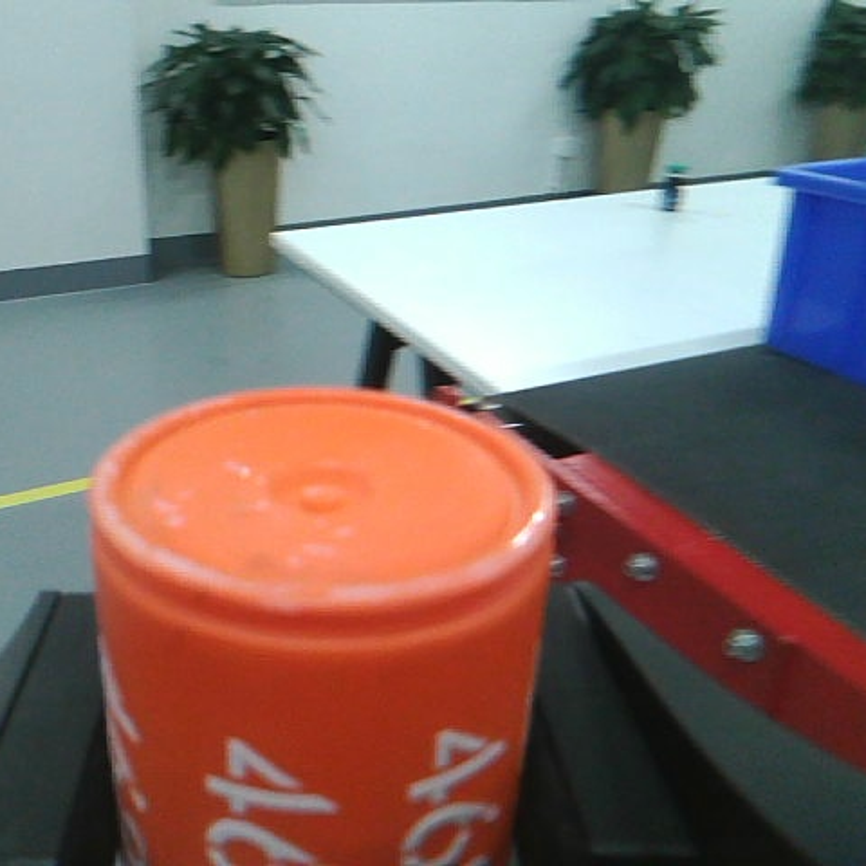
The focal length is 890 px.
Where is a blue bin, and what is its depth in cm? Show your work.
Position in the image: (827, 262)
Opposite edges: (823, 163), (823, 367)
Apparent span = 367 − 163 = 204 px
True span ≈ 19.2 cm
Distance from the camera = focal length × true span ÷ apparent span = 890 × 19.2 ÷ 204 = 83.8 cm
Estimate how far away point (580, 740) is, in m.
0.085
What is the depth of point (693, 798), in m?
0.078
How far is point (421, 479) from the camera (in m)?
0.089
